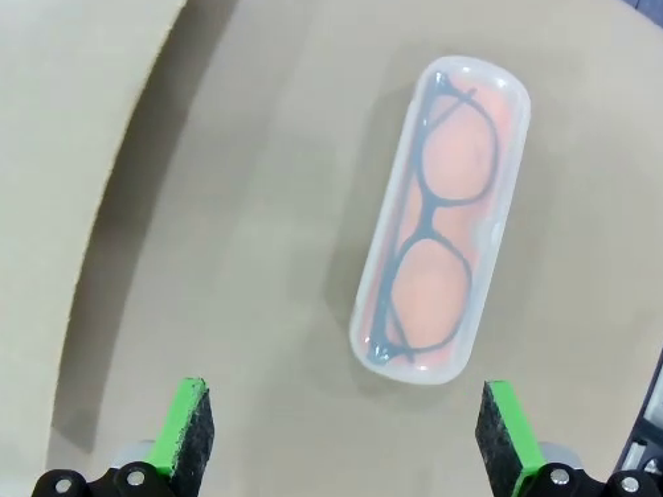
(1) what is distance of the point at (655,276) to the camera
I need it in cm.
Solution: 25.9
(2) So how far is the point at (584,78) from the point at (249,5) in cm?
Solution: 20.2
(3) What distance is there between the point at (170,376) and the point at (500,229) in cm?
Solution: 19.3
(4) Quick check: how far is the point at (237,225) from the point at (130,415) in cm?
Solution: 12.1
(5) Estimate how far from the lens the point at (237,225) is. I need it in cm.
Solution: 23.9
